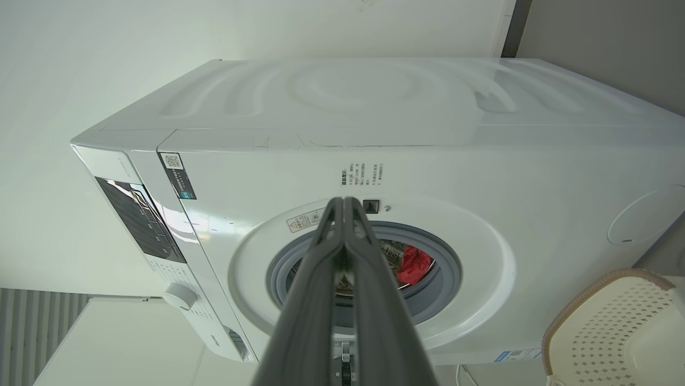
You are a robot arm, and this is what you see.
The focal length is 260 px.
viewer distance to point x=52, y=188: 102.6 cm
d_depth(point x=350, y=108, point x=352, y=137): 7.8 cm
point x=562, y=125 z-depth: 32.5 cm
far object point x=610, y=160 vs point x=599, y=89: Point x=599, y=89
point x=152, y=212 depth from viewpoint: 35.0 cm
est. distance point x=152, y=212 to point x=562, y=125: 54.3 cm
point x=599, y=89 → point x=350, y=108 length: 47.7 cm
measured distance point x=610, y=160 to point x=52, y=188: 166.0 cm
